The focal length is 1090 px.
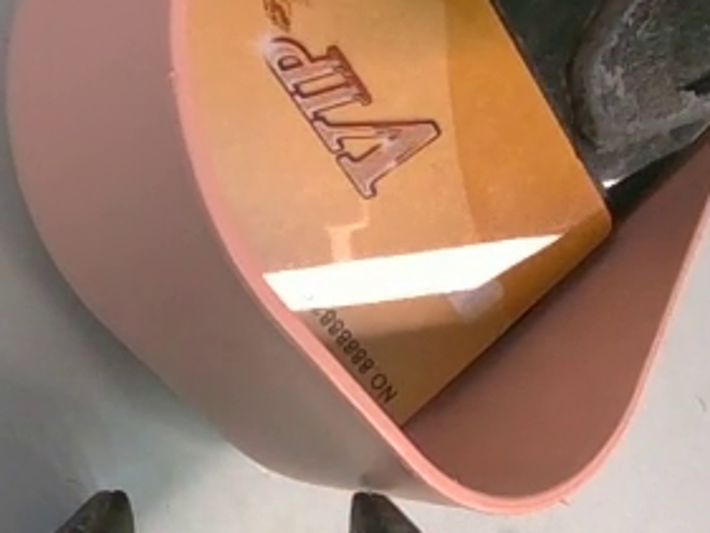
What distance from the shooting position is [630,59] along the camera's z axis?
0.463 ft

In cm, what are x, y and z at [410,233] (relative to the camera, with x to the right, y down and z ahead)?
(0.8, -0.5, 16.7)

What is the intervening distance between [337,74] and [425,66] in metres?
0.01

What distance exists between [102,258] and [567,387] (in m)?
0.08

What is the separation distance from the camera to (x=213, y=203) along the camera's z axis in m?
0.11

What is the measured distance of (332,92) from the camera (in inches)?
6.26

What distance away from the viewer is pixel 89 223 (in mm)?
123

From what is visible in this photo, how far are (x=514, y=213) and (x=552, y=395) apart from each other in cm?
2.9

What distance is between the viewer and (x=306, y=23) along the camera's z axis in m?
0.16

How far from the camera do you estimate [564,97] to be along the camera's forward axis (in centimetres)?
18.0

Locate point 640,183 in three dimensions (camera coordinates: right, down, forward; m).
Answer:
(0.047, -0.013, 0.190)

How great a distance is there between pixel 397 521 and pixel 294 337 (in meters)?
0.03

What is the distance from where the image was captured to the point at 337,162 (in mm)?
160

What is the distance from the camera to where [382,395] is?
6.65 inches

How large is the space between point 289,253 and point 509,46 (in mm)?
49

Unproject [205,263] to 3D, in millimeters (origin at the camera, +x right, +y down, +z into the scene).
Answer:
(-16, 0, 114)

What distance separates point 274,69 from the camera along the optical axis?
0.15m

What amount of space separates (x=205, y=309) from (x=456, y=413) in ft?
0.22
